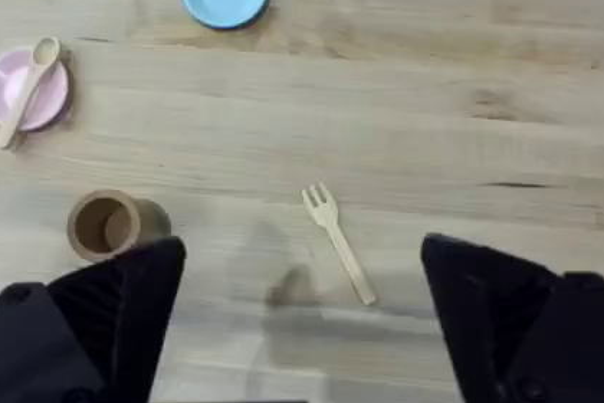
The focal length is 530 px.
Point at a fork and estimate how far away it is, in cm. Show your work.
Location: (315, 195)
Opposite edges: (309, 185), (376, 298)
Span in the image = √((376 − 309)² + (298 − 185)²) = 131 px
Physical span ≈ 11.2 cm
Depth = focal length × physical span / span in the image = 530 × 11.2 / 131 = 45.3 cm
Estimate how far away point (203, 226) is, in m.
0.459
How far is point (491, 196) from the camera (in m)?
0.455
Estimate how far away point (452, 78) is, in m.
0.472
